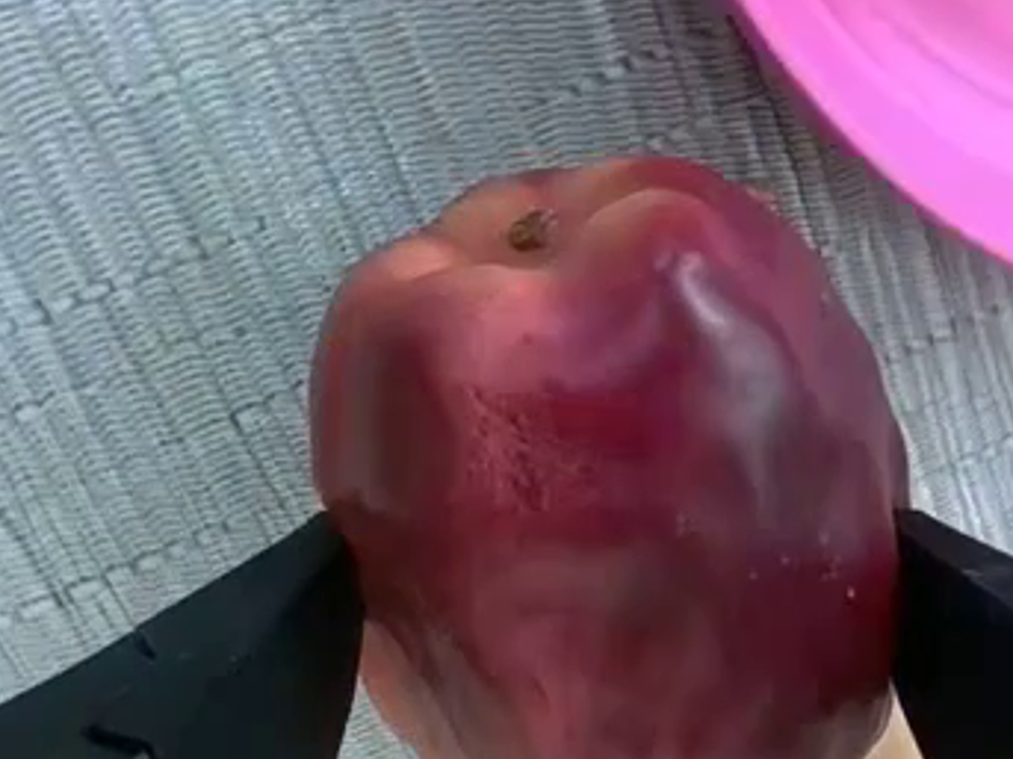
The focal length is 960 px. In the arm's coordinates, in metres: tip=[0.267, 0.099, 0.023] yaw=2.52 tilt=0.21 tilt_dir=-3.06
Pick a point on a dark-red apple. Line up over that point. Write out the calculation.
Dark-red apple: at (612, 645)
Spot straight below the gripper: (645, 568)
Error right in the picture ≈ -0.010 m
Error up in the picture ≈ 0.003 m
Picture right, in the arm's axes = (cos(yaw), sin(yaw)) = (cos(2.52), sin(2.52)) = (-0.813, 0.582)
Picture up, in the arm's axes = (-sin(yaw), cos(yaw)) = (-0.582, -0.813)
Move = error right · picture right + error up · picture up = -0.010 · (-0.813, 0.582) + 0.003 · (-0.582, -0.813) = (0.006, -0.008) m
Goal = tip + move = (0.267, 0.099) + (0.006, -0.008) = (0.273, 0.091) m
Distance to move = √(0.006² + (-0.008)²) = 0.010 m
Lined up to begin with (within 0.02 m)? 0.010 < 0.02, so yes
